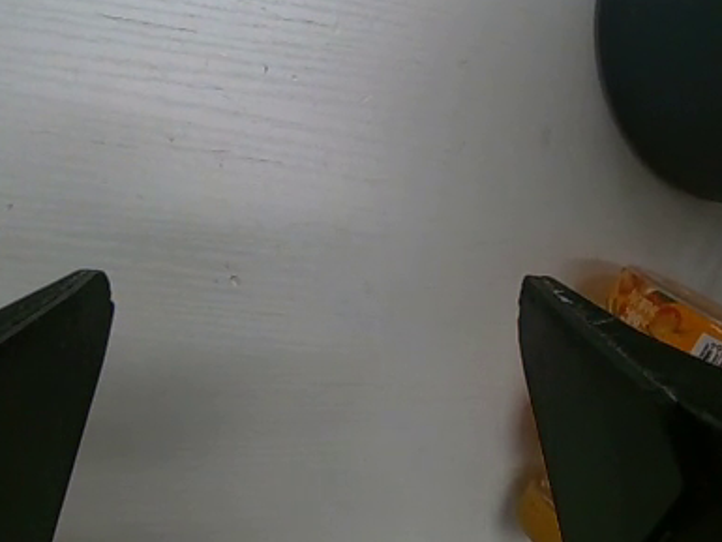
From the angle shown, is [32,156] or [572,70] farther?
[572,70]

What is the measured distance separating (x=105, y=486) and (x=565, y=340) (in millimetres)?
204

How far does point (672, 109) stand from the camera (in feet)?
0.913

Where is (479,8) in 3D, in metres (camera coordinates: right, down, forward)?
(0.047, -0.105, 0.287)

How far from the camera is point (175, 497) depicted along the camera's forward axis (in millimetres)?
278

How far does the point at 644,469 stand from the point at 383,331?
20.6cm

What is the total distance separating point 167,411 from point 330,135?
11.8 cm

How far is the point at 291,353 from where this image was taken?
0.932 feet

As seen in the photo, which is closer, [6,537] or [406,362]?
[6,537]

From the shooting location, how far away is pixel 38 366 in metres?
0.116

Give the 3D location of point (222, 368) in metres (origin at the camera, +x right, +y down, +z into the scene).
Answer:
(-0.052, 0.036, 0.276)

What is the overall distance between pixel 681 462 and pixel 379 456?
0.759 feet

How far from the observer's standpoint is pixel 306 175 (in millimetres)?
274

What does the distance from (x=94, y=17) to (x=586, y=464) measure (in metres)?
0.210

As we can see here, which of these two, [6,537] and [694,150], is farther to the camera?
[694,150]

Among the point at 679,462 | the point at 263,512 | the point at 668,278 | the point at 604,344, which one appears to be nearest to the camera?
the point at 679,462

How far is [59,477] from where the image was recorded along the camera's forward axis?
128mm

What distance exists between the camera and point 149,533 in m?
0.277

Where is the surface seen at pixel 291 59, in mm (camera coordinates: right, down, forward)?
(-26, -78, 265)

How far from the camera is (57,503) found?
128 mm

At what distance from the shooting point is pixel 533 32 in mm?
297

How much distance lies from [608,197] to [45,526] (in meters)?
0.267

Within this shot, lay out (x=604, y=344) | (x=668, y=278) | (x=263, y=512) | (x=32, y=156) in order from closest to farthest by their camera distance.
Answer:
(x=604, y=344) → (x=32, y=156) → (x=263, y=512) → (x=668, y=278)
